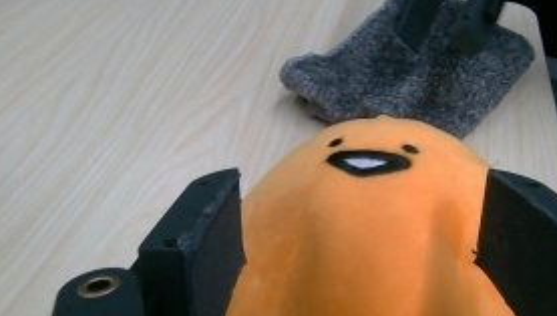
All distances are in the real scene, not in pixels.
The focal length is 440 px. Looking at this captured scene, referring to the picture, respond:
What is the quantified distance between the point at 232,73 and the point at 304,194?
24.1 cm

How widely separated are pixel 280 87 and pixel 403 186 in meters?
0.227

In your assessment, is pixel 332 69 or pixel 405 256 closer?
pixel 405 256

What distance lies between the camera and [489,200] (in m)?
0.093

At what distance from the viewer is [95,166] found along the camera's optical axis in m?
0.298

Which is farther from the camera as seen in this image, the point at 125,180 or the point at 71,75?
the point at 71,75

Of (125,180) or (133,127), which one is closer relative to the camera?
(125,180)

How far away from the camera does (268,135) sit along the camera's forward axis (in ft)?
1.009

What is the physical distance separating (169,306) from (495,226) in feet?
0.223

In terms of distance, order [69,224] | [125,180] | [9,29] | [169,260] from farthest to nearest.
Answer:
1. [9,29]
2. [125,180]
3. [69,224]
4. [169,260]

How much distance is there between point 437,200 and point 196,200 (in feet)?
0.252

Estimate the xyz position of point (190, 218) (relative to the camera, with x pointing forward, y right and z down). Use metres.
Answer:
(0.080, -0.016, 0.011)

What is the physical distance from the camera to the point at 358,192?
12.9 centimetres

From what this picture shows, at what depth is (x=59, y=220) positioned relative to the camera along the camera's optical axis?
26.7 cm

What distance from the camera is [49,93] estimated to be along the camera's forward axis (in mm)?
358

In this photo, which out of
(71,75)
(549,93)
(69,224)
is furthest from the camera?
(71,75)

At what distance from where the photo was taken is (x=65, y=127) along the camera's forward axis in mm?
327

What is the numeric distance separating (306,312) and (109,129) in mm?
251

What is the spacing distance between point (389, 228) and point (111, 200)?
0.204 metres

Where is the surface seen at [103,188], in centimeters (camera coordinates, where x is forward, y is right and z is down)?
(28.3, -10.8, 1.9)

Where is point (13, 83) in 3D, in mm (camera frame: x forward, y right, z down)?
(370, -209, -59)

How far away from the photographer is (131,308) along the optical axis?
2.46 inches

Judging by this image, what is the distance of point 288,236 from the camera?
0.132m
